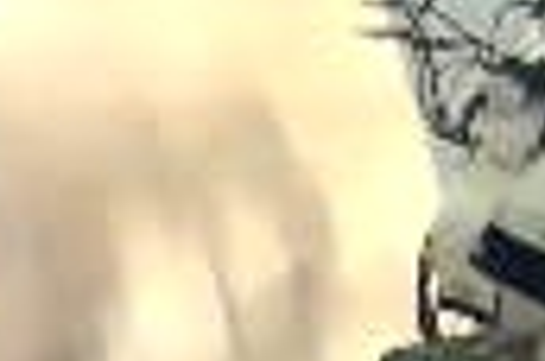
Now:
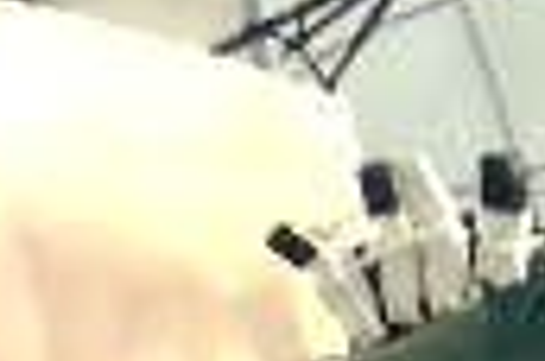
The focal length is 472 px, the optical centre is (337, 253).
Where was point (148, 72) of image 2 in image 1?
out of view
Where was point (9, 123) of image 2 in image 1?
out of view
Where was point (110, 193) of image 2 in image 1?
[108, 36]
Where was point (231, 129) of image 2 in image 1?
out of view
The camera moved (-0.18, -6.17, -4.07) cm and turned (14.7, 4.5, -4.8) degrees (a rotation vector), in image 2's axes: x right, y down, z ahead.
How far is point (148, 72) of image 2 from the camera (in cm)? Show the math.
In image 1: out of view, so can't triangulate
Estimated depth ~ 57.6 cm
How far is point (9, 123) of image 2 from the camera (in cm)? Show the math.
In image 1: out of view, so can't triangulate
Estimated depth ~ 42.1 cm
